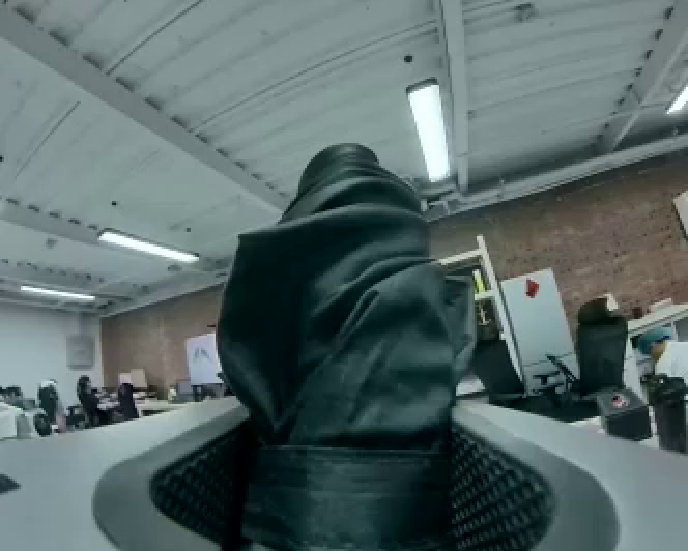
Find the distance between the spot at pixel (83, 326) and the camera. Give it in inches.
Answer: 211.5 in
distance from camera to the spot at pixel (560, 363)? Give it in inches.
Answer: 89.4 in
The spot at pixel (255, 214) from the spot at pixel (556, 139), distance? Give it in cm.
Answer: 375.0 cm
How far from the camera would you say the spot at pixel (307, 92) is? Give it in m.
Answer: 2.020 m
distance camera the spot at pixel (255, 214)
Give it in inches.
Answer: 147.0 in
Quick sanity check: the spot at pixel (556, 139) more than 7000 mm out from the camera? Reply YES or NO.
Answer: NO
